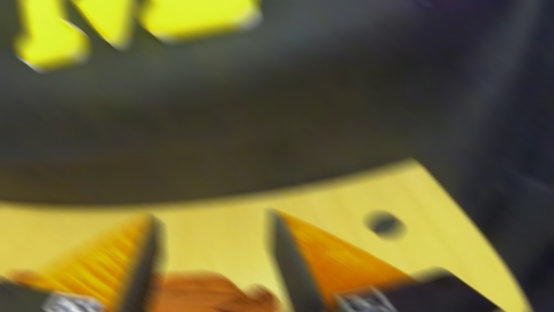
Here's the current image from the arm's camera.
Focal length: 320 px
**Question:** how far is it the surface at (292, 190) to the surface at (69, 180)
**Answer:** Roughly 0.408 m.

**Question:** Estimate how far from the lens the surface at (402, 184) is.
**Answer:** The camera is 0.557 m from the surface at (402, 184).

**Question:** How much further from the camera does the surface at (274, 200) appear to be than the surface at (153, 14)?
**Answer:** About 0.227 m further away.

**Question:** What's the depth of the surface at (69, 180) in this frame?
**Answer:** It's roughly 0.481 m from the lens.

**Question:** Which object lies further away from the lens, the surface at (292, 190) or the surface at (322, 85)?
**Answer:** The surface at (292, 190), by depth.

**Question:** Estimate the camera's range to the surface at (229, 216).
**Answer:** The depth is 0.538 m.

